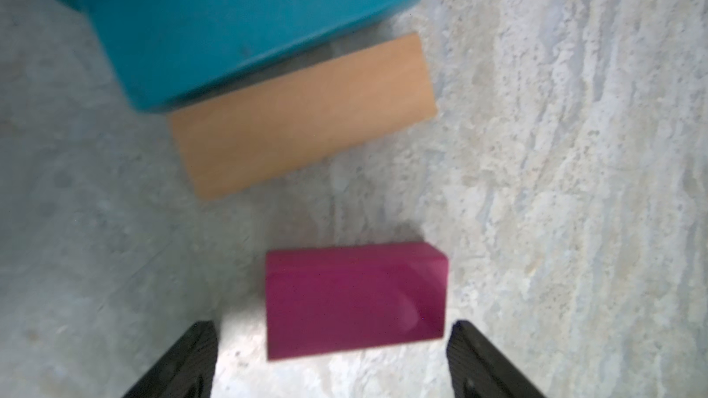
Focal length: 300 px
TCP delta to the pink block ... Right by 6 mm, then up by 13 mm, then forward by 2 mm
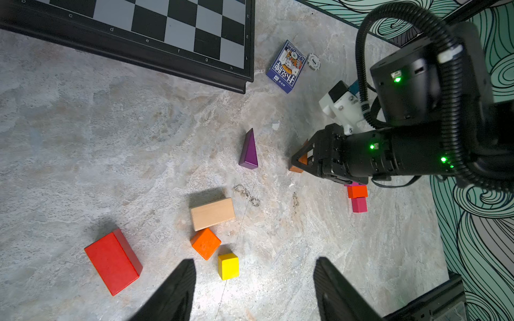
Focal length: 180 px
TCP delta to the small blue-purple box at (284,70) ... Right by 62 mm, then up by 81 mm, then forward by 334 mm
